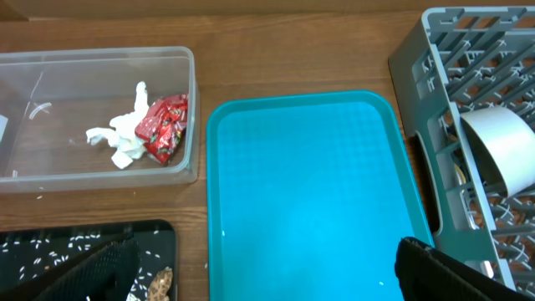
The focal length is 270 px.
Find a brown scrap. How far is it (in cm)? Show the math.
Position in the image: (159, 283)
Edges: (151, 282), (171, 286)
Apparent size = sqrt((171 - 151)^2 + (286 - 282)^2) = 20 px
Real size ≈ 2.5 cm
Distance from the camera = focal length * real size / apparent size = 270 * 2.5 / 20 = 33.8 cm
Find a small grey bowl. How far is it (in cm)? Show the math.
Position in the image: (500, 146)
Edges: (490, 108), (520, 191)
Apparent size = sqrt((520 - 490)^2 + (191 - 108)^2) = 88 px
Real size ≈ 10.3 cm
Distance from the camera = focal length * real size / apparent size = 270 * 10.3 / 88 = 31.6 cm
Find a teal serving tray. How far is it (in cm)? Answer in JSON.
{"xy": [309, 192], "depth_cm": 40.4}
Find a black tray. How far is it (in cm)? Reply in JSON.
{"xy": [84, 238], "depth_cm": 37.6}
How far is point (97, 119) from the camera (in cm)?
44.4
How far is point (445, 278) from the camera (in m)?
0.07
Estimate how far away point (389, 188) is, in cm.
40.7
